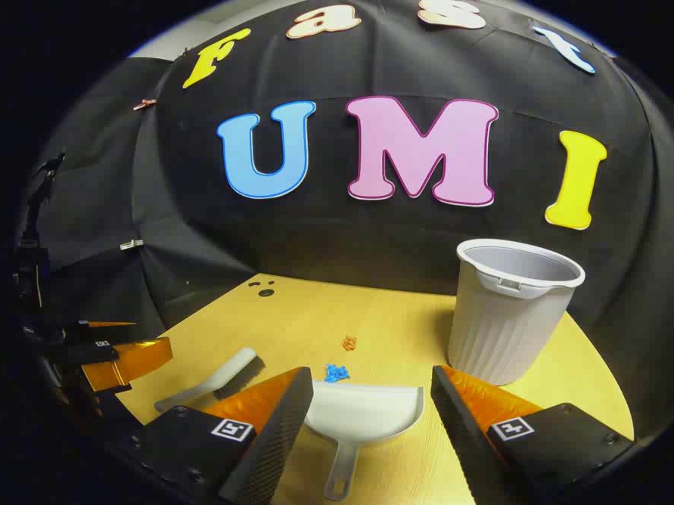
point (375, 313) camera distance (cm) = 61.7
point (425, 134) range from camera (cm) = 47.7
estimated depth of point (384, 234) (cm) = 64.6
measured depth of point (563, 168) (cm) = 36.7
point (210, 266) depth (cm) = 86.0
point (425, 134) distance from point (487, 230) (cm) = 31.8
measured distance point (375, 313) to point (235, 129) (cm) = 75.8
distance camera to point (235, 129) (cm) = 62.1
